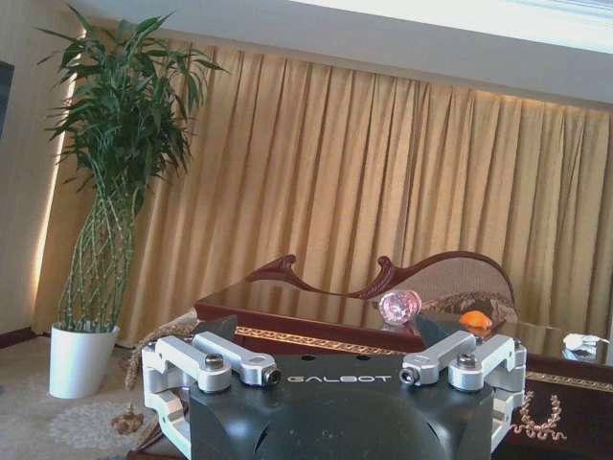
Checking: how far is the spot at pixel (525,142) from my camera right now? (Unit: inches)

113.5

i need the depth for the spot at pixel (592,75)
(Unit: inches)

90.7

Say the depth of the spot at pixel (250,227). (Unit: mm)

2782

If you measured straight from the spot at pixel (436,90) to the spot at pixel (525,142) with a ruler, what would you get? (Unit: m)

0.794

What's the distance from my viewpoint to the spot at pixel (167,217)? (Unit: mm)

2766

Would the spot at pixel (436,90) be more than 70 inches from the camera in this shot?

Yes

